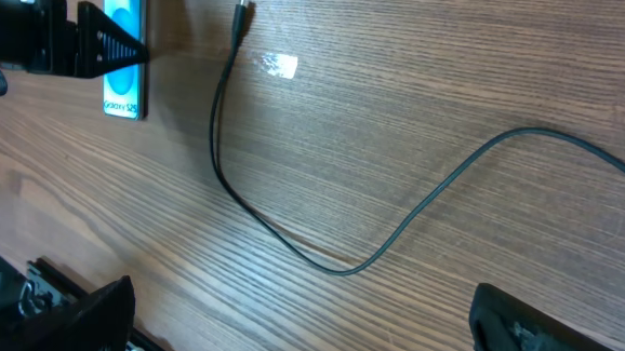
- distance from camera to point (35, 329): 6 centimetres
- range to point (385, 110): 26 centimetres
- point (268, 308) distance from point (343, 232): 12 centimetres
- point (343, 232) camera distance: 29 centimetres
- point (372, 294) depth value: 29 centimetres
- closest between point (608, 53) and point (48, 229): point (608, 53)
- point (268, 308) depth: 34 centimetres
